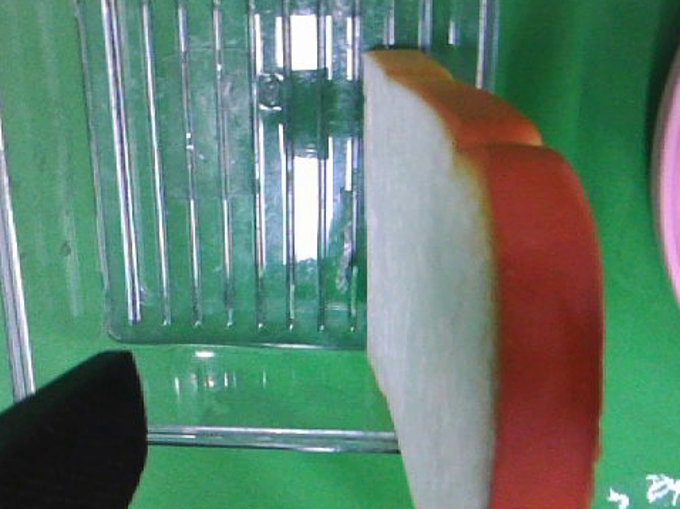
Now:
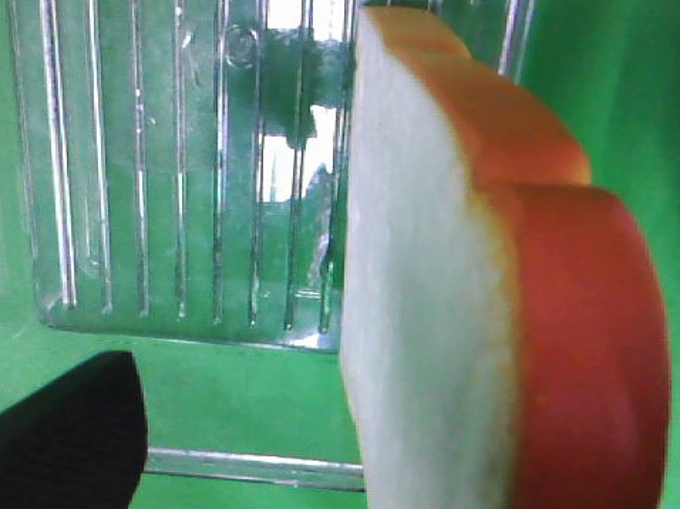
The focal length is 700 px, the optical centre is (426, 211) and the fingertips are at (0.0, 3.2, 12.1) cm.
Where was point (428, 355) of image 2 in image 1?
[437, 288]
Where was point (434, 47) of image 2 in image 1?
[425, 74]
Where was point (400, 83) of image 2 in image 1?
[401, 99]
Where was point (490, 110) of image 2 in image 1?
[466, 103]
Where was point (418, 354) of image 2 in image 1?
[430, 295]
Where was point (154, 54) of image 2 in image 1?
[200, 103]
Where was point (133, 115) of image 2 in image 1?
[185, 154]
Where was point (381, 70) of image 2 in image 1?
[386, 95]
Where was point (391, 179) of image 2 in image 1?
[400, 177]
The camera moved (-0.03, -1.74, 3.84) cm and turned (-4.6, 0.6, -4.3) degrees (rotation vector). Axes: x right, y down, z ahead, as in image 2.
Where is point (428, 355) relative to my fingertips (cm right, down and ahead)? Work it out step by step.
Match in image 1: (437, 288)
Lens distortion: small
Without the rotation = (437, 288) rotated by (4.6, -0.6, 4.3) degrees = (426, 232)
Parallax in y = 232 − 355 = -123 px
Pixels from centre = 232 − 211 = 21 px
Depth = (focal length × move down − pixels from centre × move ahead) ÷ parallax = (700 × (-1.74) − 21 × 3.84) ÷ (-123) = (-1218 − 80.64) ÷ (-123) = -1298.64 ÷ (-123) = 10.6 cm
Right of the camera = (x − centre x) × depth ÷ focal length = (428 − 426) × 10.6 ÷ 700 = 0.0 cm
Down from the camera = (y − centre y) × depth ÷ focal length = (355 − 211) × 10.6 ÷ 700 = 2.2 cm
Offset = (right, down, depth) − fingertips = (0.0, 2.2, 10.6) − (0.0, 3.2, 12.1) = (0.0, -1.0, -1.5) cm
If I closed now, would that point be between the fingertips? maybe
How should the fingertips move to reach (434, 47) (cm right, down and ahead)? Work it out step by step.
Match in image 1: (425, 74)
Lens distortion: small
Without the rotation = (425, 74) rotated by (4.6, -0.6, 4.3) degrees = (430, 15)
Parallax in y = 15 − 47 = -32 px
Pixels from centre = 15 − 211 = -196 px
Depth = (focal length × move down − pixels from centre × move ahead) ÷ parallax = (700 × (-1.74) − (-196) × 3.84) ÷ (-32) = (-1218 − (-752.64)) ÷ (-32) = -465.36 ÷ (-32) = 14.5 cm
Right of the camera = (x − centre x) × depth ÷ focal length = (434 − 426) × 14.5 ÷ 700 = 0.2 cm
Down from the camera = (y − centre y) × depth ÷ focal length = (47 − 211) × 14.5 ÷ 700 = -3.4 cm
Offset = (right, down, depth) − fingertips = (0.2, -3.4, 14.5) − (0.0, 3.2, 12.1) = (0.2, -6.6, 2.4) cm
If I closed now, would that point be between the fingertips? no
